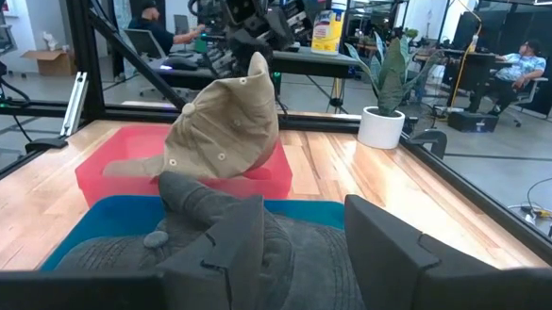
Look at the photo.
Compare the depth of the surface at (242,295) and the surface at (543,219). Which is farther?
the surface at (543,219)
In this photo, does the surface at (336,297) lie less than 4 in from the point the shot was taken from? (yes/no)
no
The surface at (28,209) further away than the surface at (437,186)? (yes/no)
no
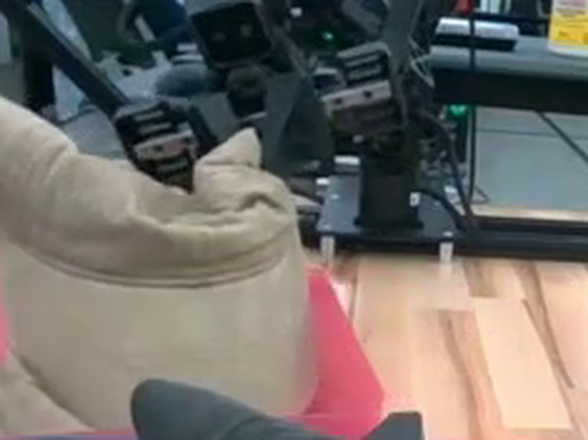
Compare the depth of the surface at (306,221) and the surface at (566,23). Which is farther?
the surface at (566,23)
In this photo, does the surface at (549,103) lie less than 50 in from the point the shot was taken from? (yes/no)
yes
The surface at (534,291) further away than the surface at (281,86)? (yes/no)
yes
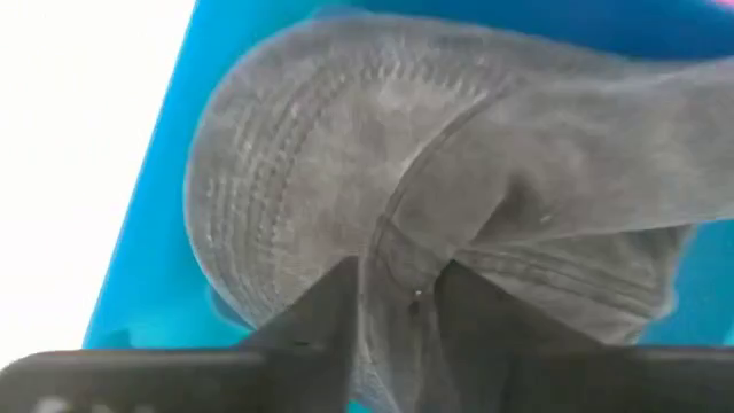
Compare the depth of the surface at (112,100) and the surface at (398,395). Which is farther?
the surface at (112,100)
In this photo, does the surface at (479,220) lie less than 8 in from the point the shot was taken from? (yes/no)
yes
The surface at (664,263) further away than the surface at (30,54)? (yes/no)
no
